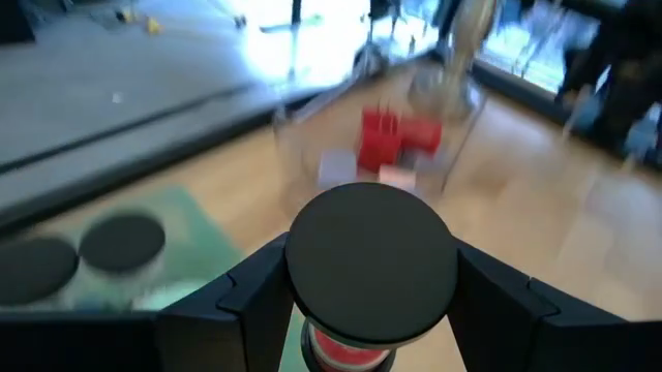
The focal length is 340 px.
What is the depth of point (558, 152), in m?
0.558
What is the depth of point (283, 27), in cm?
289.4
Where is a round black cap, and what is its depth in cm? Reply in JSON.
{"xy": [369, 262], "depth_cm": 8.8}
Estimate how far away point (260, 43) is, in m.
2.585
